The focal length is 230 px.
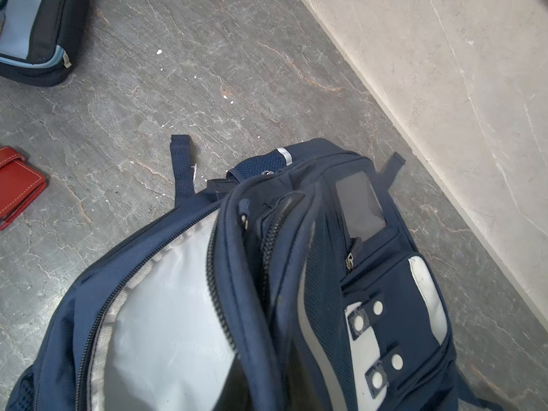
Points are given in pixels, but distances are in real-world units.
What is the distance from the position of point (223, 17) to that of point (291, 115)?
22.8 centimetres

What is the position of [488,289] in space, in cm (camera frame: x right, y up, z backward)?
(36.6, -13.4, -40.4)

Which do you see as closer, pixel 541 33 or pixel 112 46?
pixel 541 33

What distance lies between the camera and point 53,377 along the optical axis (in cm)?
15.2

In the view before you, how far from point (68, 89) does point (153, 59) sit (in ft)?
0.425

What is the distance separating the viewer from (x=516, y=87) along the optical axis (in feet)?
1.079

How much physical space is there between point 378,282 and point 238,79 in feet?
1.215

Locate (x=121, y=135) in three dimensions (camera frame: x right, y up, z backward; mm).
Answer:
(-221, 95, -328)

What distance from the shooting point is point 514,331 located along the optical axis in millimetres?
394

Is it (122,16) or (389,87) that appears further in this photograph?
(389,87)

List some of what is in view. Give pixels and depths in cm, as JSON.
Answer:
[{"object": "tan tag", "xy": [66, 63], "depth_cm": 32.8}]

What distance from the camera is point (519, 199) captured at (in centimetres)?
38.4

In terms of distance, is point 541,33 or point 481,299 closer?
point 541,33

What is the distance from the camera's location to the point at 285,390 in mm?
61

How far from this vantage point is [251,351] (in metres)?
0.070

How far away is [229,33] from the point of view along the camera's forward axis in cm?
42.8

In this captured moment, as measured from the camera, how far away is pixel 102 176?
307mm

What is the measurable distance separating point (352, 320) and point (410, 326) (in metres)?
0.104
